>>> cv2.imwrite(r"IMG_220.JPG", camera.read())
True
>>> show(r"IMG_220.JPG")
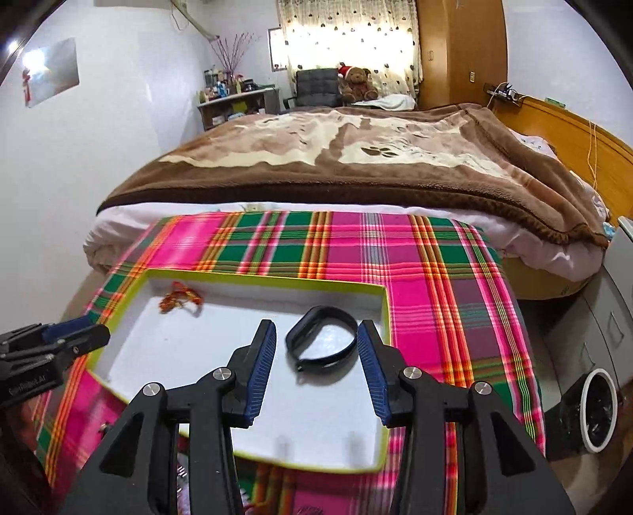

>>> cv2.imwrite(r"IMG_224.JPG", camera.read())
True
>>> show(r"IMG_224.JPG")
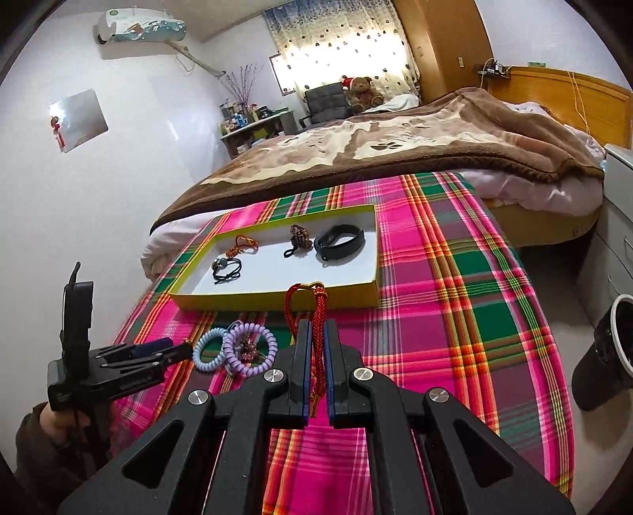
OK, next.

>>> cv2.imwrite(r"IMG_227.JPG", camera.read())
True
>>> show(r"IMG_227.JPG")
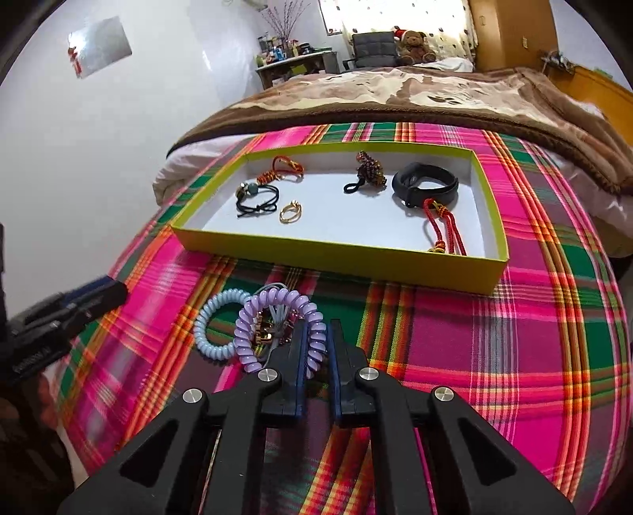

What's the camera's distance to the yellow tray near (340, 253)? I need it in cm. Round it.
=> 15
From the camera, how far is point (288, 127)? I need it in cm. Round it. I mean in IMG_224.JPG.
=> 226
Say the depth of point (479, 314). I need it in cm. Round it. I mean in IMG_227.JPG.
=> 12
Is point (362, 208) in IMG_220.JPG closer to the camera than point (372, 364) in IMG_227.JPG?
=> No.
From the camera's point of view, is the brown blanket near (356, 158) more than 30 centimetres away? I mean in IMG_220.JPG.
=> Yes.
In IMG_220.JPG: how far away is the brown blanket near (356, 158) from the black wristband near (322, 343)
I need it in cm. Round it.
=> 65
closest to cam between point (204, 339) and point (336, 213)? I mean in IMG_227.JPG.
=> point (204, 339)
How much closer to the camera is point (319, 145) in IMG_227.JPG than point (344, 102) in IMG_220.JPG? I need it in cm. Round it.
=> 165
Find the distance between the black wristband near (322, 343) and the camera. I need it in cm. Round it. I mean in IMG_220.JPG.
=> 20
